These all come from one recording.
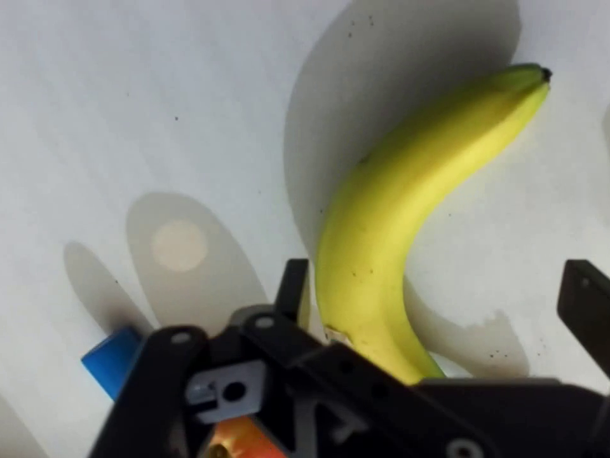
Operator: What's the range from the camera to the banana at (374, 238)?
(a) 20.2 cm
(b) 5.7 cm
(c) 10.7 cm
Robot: a
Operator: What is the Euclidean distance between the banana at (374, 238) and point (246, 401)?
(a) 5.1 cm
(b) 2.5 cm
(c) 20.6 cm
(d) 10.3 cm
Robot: d
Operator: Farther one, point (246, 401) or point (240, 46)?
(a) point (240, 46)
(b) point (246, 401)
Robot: a
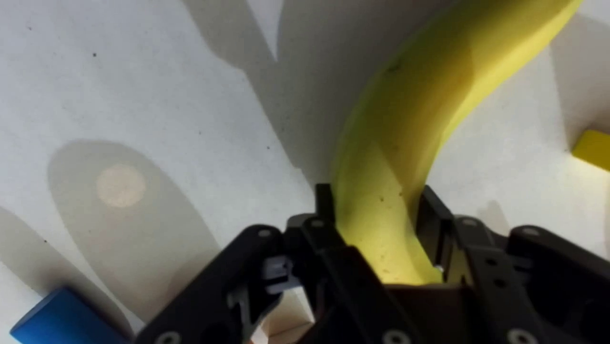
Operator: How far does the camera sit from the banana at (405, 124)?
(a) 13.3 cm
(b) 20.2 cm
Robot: a
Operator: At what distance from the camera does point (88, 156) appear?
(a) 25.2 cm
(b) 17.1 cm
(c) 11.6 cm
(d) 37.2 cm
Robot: b
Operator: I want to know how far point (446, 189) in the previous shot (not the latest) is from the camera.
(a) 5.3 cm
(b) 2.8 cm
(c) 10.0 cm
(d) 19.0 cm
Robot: d
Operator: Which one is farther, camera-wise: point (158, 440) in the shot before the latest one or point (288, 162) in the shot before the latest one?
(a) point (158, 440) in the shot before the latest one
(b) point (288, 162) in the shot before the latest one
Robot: b
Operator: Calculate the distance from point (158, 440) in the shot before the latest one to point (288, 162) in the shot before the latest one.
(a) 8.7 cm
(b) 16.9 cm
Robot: b
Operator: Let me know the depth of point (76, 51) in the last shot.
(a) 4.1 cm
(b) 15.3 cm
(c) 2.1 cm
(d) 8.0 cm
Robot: b
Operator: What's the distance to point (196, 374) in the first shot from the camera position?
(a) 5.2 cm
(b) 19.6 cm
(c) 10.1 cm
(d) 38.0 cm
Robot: c
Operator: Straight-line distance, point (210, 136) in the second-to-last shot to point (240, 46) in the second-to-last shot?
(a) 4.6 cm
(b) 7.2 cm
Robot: a
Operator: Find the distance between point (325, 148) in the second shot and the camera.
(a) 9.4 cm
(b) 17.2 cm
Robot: b
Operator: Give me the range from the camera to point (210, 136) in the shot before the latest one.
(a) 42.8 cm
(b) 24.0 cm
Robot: b
